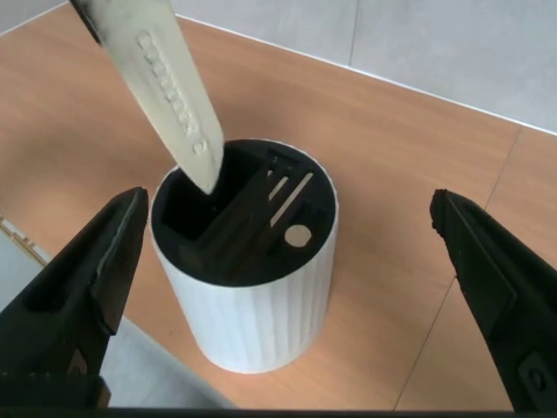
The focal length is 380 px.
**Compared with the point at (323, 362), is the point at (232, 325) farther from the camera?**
No.

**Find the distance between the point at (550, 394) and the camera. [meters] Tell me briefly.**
Approximately 0.074 m.

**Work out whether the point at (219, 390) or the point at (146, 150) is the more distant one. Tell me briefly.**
Farther: the point at (146, 150)

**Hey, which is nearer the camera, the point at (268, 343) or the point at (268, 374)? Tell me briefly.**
The point at (268, 343) is closer.

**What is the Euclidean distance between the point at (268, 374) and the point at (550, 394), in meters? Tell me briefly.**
About 0.348 m.

